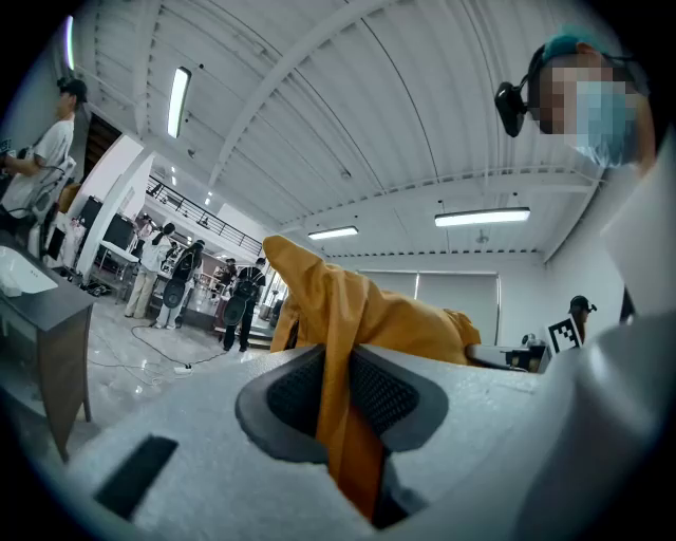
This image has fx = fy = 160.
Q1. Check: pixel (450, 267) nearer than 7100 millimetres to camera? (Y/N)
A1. Y

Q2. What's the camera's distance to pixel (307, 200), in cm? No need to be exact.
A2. approx. 277 centimetres

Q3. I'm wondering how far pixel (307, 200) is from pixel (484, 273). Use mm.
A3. approx. 3883 millimetres

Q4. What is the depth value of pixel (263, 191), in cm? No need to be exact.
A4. approx. 280 centimetres

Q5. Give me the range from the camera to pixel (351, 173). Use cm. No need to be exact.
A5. approx. 199 centimetres

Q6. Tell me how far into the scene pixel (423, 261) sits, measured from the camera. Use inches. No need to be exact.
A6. approx. 138 inches

